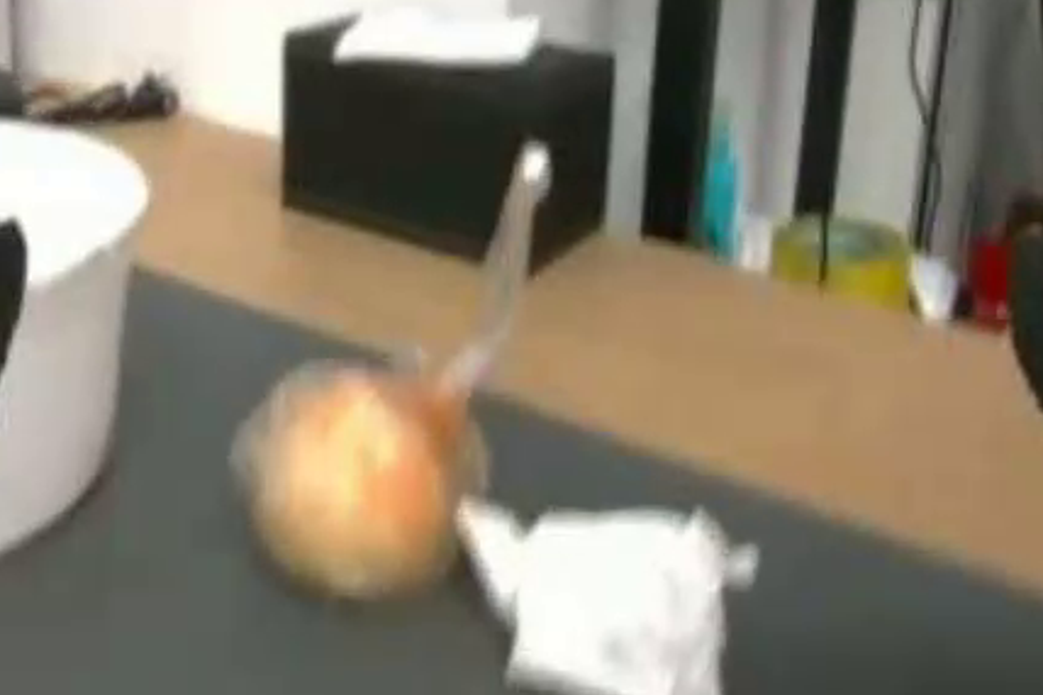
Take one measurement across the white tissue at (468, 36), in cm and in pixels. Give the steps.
Real span ≈ 13.2 cm
Edge pixels: (342, 34), (537, 38)
Span in the image = √((537 - 342)² + (38 - 34)²) = 195 px
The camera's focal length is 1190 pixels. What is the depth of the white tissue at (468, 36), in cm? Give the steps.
Depth = focal length × real span / span in the image = 1190 × 13.2 / 195 = 80.6 cm
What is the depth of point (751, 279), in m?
0.785
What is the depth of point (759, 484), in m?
0.560
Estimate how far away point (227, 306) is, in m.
0.695
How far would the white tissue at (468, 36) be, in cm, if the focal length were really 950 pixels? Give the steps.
Depth = focal length × real span / span in the image = 950 × 13.2 / 195 = 64.3 cm
